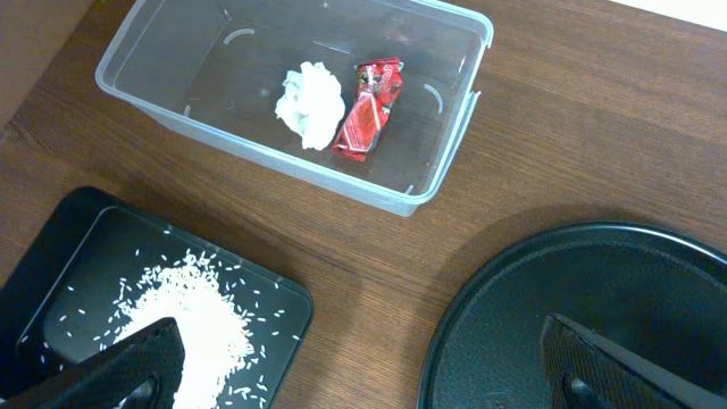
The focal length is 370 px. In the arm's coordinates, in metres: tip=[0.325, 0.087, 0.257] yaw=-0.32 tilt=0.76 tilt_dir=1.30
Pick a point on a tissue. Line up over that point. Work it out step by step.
Tissue: pixel (311, 107)
Spot straight below the gripper: (374, 323)
Error right in the image: about -0.063 m
Error up in the image: about 0.208 m
Image right, in the arm's axes = (cos(yaw), sin(yaw)) = (cos(-0.32), sin(-0.32)) = (0.949, -0.315)
Image up, in the arm's axes = (-sin(yaw), cos(yaw)) = (0.315, 0.949)
Move = error right * image right + error up * image up = -0.063 * (0.949, -0.315) + 0.208 * (0.315, 0.949) = (0.006, 0.217) m
New position = tip + move = (0.325, 0.087) + (0.006, 0.217) = (0.331, 0.304) m
Distance to move = sqrt(0.006^2 + 0.217^2) = 0.217 m
Lined up before the move (within 0.02 m)? 0.217 >= 0.02, so no
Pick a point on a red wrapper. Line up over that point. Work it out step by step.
Red wrapper: pixel (379, 73)
Spot straight below the gripper: (374, 323)
Error right in the image: about 0.006 m
Error up in the image: about 0.255 m
Image right, in the arm's axes = (cos(yaw), sin(yaw)) = (cos(-0.32), sin(-0.32)) = (0.949, -0.315)
Image up, in the arm's axes = (-sin(yaw), cos(yaw)) = (0.315, 0.949)
Move = error right * image right + error up * image up = 0.006 * (0.949, -0.315) + 0.255 * (0.315, 0.949) = (0.086, 0.240) m
New position = tip + move = (0.325, 0.087) + (0.086, 0.240) = (0.411, 0.327) m
Distance to move = sqrt(0.086^2 + 0.240^2) = 0.255 m
Lined up before the move (within 0.02 m)? 0.255 >= 0.02, so no
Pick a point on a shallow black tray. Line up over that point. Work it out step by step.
Shallow black tray: pixel (629, 277)
Spot straight below the gripper: (374, 323)
Error right in the image: about 0.245 m
Error up in the image: about 0.043 m
Image right, in the arm's axes = (cos(yaw), sin(yaw)) = (cos(-0.32), sin(-0.32)) = (0.949, -0.315)
Image up, in the arm's axes = (-sin(yaw), cos(yaw)) = (0.315, 0.949)
Move = error right * image right + error up * image up = 0.245 * (0.949, -0.315) + 0.043 * (0.315, 0.949) = (0.246, -0.036) m
New position = tip + move = (0.325, 0.087) + (0.246, -0.036) = (0.571, 0.051) m
Distance to move = sqrt(0.246^2 + (-0.036)^2) = 0.249 m
Lined up before the move (within 0.02 m)? 0.249 >= 0.02, so no
